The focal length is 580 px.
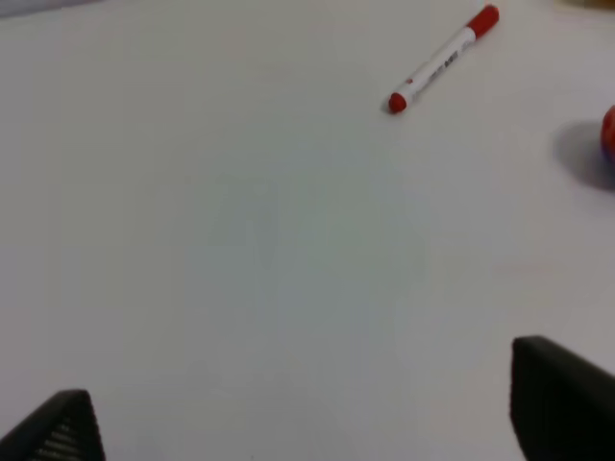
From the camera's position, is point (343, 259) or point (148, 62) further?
point (148, 62)

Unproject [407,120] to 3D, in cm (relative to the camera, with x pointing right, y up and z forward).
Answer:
(8.8, 9.2, 50.6)

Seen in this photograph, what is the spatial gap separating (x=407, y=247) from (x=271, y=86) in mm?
216

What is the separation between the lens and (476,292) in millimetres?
403

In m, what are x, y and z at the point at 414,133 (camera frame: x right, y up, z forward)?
(0.092, 0.079, 0.496)

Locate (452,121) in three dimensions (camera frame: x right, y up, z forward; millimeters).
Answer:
(124, 90, 500)

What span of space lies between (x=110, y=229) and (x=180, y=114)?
0.13m

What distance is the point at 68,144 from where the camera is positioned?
525 mm

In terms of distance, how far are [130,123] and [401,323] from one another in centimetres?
30.9

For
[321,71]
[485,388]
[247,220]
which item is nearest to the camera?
[485,388]

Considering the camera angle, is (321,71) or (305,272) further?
(321,71)

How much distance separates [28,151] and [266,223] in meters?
0.24

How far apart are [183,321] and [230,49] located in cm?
30.0

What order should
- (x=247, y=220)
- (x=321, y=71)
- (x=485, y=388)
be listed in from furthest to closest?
(x=321, y=71) → (x=247, y=220) → (x=485, y=388)

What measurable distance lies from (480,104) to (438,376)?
25.3 cm

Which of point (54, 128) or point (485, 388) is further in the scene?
point (54, 128)

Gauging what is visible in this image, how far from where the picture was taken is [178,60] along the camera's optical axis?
58.2cm

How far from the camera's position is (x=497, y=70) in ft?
1.74

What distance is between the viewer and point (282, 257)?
43.4cm

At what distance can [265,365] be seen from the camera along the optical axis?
38.5 cm

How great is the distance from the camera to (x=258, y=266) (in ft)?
1.42

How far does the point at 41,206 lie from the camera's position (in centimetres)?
48.5

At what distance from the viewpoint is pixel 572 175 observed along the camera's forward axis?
0.46 m
